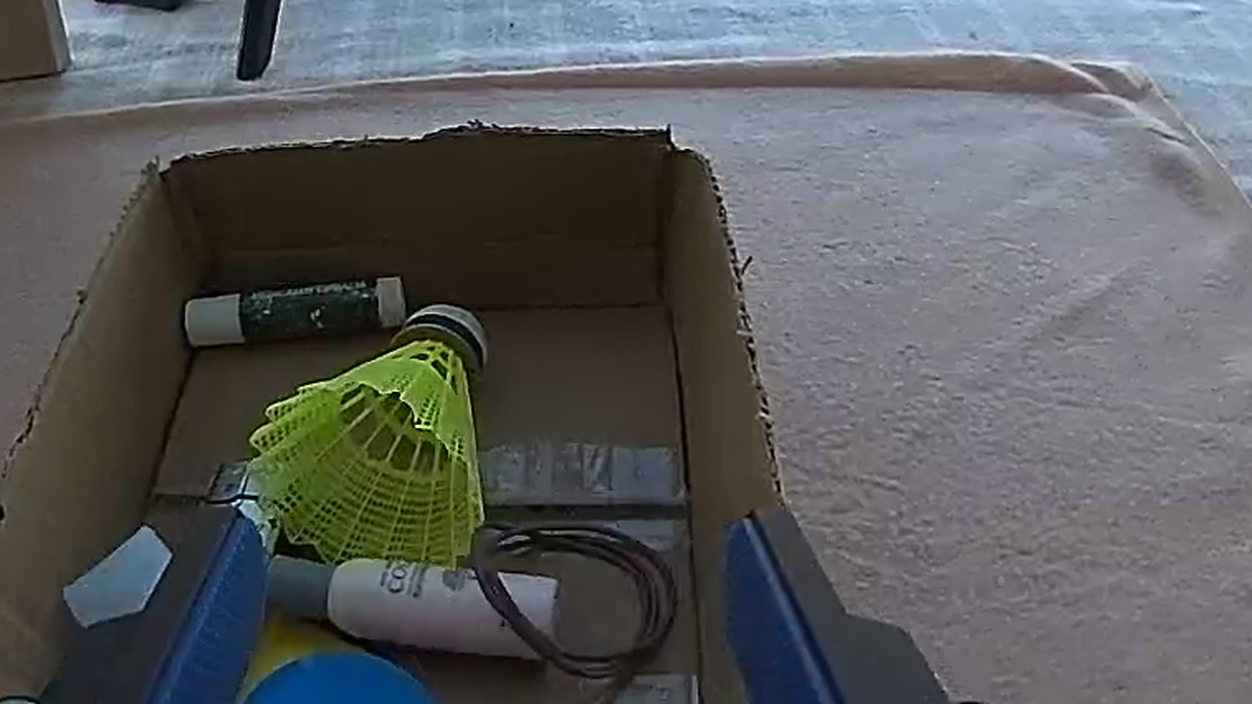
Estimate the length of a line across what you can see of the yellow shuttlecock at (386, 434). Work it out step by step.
Physical size ≈ 5.6 cm
Edges: (256, 431), (474, 436)
Size in the image = √((474 − 256)² + (436 − 431)²) = 218 px
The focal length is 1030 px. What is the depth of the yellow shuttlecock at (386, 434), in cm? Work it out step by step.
Distance = focal length × physical size / size in the image = 1030 × 5.6 / 218 = 26.5 cm
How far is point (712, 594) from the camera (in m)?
0.234
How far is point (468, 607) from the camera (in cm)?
22.9
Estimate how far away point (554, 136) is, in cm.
29.4
